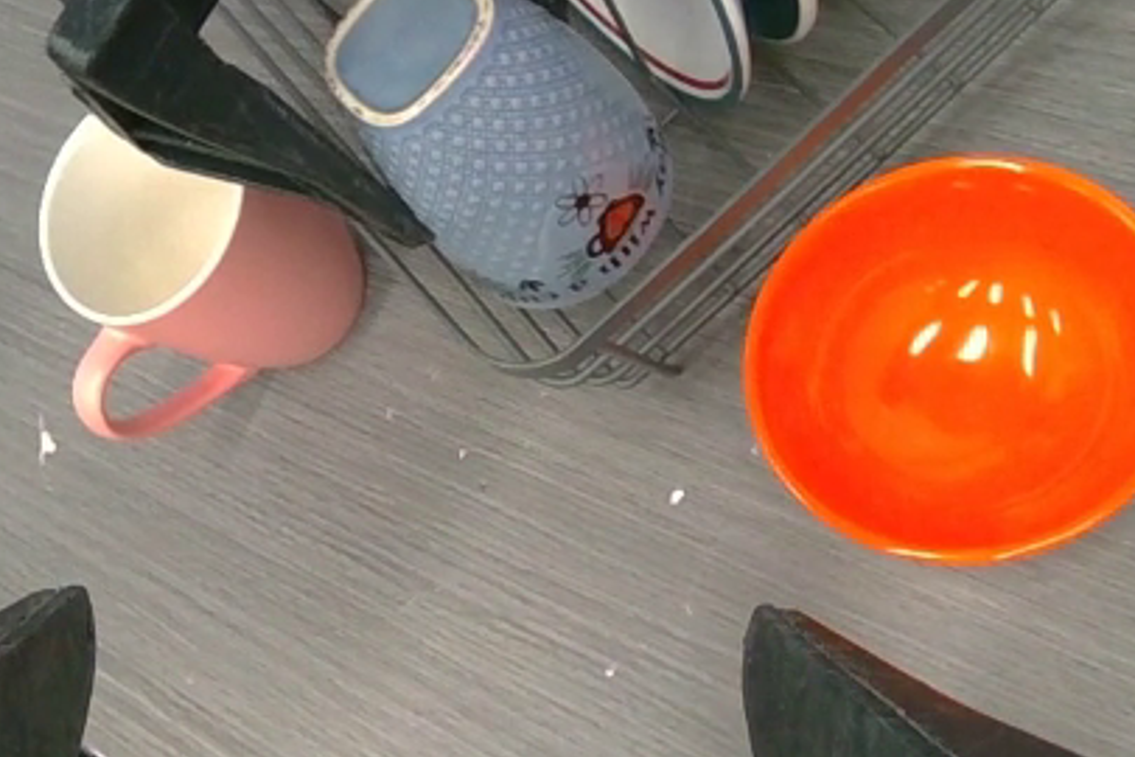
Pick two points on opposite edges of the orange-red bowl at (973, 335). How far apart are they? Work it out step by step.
Physical span ≈ 11.0 cm
Edge pixels: (971, 158), (971, 562)
Span in pixels = 562 - 158 = 404 px
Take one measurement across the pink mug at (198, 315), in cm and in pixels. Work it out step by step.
Physical span ≈ 10.1 cm
Edge pixels: (44, 257), (311, 358)
Span in pixels = sqrt((311 - 44)^2 + (358 - 257)^2) = 285 px
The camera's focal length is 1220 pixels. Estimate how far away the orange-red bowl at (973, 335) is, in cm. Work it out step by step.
Distance from the camera = focal length * physical span / span in pixels = 1220 * 11.0 / 404 = 33.2 cm
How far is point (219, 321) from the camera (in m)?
0.400
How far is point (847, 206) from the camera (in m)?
0.339
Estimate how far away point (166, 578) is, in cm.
48.8
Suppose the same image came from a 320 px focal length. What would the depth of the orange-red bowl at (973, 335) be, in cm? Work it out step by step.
Distance from the camera = focal length * physical span / span in pixels = 320 * 11.0 / 404 = 8.7 cm
